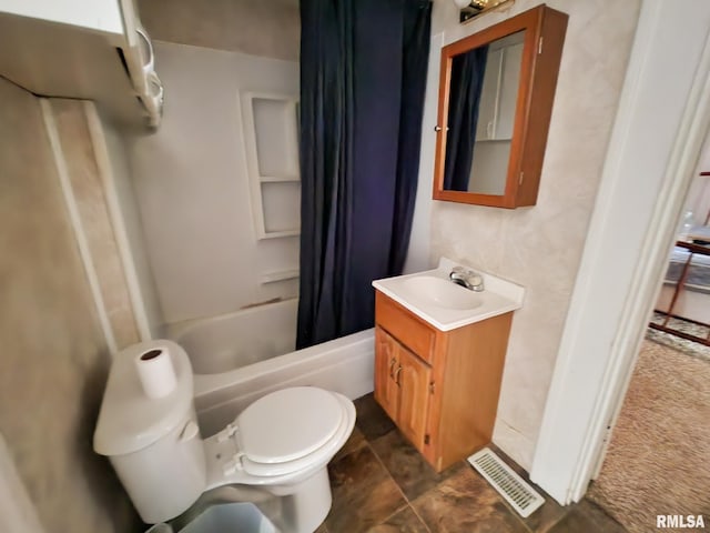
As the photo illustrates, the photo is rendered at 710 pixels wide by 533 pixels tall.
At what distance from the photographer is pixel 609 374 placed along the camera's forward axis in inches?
40.1

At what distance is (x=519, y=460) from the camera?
1372mm

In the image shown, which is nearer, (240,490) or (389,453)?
(240,490)

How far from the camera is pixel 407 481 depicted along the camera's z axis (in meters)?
1.32

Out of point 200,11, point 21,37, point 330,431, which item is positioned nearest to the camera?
point 21,37

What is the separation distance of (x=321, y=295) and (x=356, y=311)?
10.0 inches

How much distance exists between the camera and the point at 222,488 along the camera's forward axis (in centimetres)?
100

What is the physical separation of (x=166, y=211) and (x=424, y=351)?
62.1 inches

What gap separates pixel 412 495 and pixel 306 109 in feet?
5.93

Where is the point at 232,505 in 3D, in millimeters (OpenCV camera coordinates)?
(-390, 761, 944)

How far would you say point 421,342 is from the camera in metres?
1.24

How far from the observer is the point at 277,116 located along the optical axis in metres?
1.84

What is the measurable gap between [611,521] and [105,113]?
2.49 m

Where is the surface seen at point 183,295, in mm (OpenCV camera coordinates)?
(-1064, 183, 1842)

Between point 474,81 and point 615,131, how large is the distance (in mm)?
588

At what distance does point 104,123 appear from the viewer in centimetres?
109

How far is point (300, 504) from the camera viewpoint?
3.55ft

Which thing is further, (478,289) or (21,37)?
(478,289)

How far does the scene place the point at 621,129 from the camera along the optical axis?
87cm

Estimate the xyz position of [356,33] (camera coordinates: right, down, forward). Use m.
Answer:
(0.01, -1.06, 1.36)

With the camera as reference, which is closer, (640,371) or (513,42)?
(513,42)

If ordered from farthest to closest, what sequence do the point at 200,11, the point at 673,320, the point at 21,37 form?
1. the point at 673,320
2. the point at 200,11
3. the point at 21,37

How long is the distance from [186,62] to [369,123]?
101 centimetres
